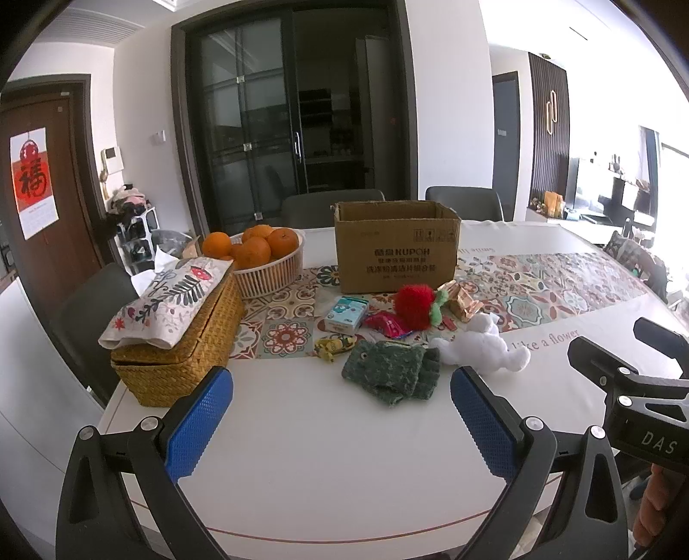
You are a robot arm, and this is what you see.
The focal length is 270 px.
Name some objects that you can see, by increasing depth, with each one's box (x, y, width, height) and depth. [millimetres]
- white floral cloth: [99, 257, 133, 92], 260 mm
- woven wicker basket: [111, 272, 132, 135], 273 mm
- white plush toy: [428, 313, 103, 62], 315 mm
- green fabric cloth: [342, 340, 98, 66], 322 mm
- yellow toy: [314, 335, 43, 28], 379 mm
- red plush toy: [394, 285, 53, 45], 403 mm
- pink plastic packet: [363, 311, 50, 28], 407 mm
- brown cardboard box: [335, 201, 125, 93], 466 mm
- orange fruit: [235, 237, 36, 33], 492 mm
- white plastic basket: [231, 230, 74, 69], 525 mm
- orange fruit: [266, 227, 33, 32], 530 mm
- orange fruit: [242, 224, 31, 18], 565 mm
- orange fruit: [202, 232, 30, 27], 568 mm
- dark gray chair: [281, 189, 104, 40], 885 mm
- dark gray chair: [425, 186, 79, 35], 943 mm
- brown cardboard box: [182, 236, 20, 22], 1652 mm

